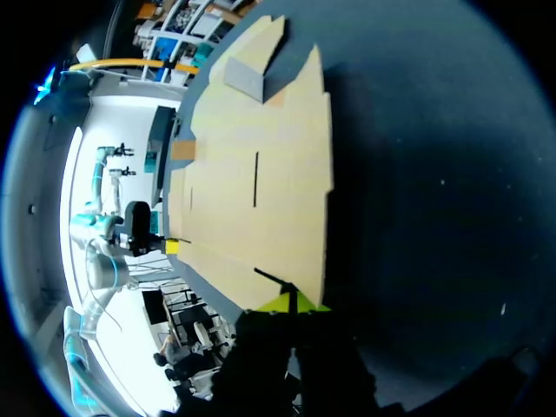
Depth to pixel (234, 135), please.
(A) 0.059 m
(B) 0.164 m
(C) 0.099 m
B
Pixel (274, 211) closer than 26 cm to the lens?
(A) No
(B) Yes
B
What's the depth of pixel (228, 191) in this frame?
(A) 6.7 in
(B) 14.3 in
A
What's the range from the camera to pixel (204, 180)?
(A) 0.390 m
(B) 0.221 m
B
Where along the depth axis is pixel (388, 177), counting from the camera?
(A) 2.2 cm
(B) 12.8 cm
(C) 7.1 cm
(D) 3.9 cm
C
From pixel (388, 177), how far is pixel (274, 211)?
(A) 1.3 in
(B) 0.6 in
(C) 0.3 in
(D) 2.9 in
D
